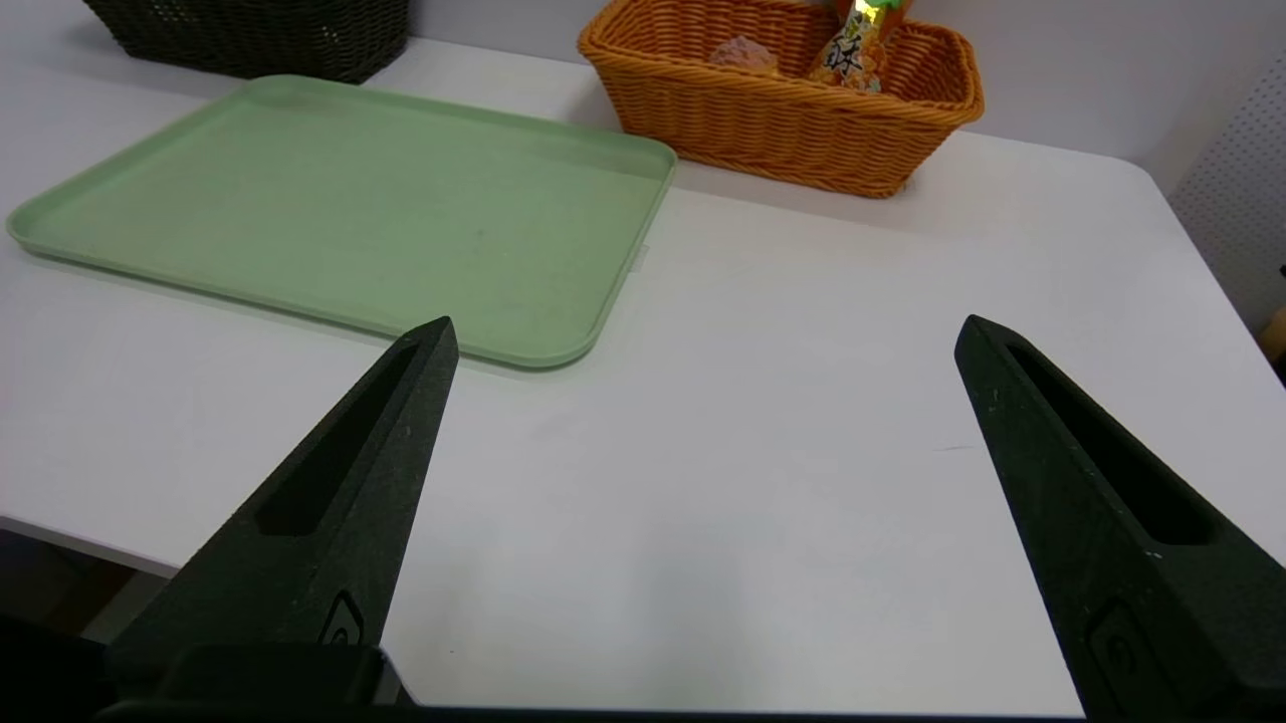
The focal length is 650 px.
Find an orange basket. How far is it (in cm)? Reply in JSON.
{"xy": [785, 111], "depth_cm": 46.4}
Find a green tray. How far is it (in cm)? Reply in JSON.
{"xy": [332, 211], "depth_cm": 44.6}
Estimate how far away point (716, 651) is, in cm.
25.6
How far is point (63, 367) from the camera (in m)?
0.34
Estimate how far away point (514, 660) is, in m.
0.25
